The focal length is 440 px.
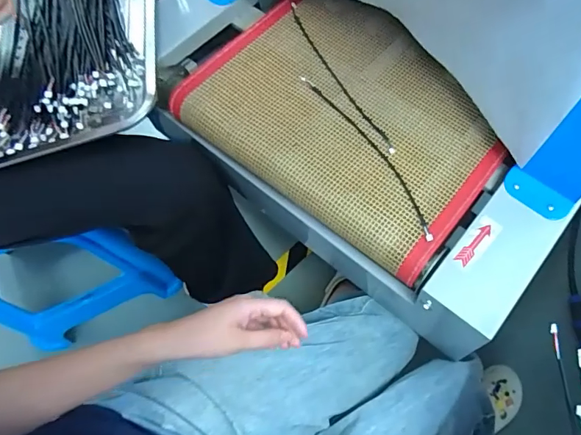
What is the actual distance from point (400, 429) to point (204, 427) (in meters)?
0.217

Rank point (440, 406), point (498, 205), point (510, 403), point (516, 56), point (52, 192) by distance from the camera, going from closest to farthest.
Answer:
1. point (516, 56)
2. point (498, 205)
3. point (440, 406)
4. point (52, 192)
5. point (510, 403)

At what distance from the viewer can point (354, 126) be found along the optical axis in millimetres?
547

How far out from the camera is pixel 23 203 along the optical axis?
667 mm

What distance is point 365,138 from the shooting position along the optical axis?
540 mm

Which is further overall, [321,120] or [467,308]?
[321,120]

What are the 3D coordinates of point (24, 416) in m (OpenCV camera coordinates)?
(-0.209, 0.163, 0.408)

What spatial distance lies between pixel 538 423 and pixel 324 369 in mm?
746

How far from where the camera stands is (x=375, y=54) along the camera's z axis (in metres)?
0.593

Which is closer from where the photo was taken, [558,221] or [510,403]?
[558,221]

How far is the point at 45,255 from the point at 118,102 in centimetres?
77.1

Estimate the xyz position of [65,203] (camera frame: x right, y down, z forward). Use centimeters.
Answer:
(-29.6, -1.9, 67.4)

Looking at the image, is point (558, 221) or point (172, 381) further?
point (172, 381)

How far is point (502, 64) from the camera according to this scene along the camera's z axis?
0.440 m

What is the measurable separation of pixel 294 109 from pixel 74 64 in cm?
29.3

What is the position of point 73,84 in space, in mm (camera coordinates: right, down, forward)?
(-258, -164, 610)

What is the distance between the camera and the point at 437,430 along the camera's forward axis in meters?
0.491

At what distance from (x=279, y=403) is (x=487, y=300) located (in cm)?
26.4

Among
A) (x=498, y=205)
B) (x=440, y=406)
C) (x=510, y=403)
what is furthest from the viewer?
(x=510, y=403)

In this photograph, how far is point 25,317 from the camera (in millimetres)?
971

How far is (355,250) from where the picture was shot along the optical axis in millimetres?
535

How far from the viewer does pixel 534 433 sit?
94.2 cm

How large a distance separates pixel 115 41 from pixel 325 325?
47.3 cm
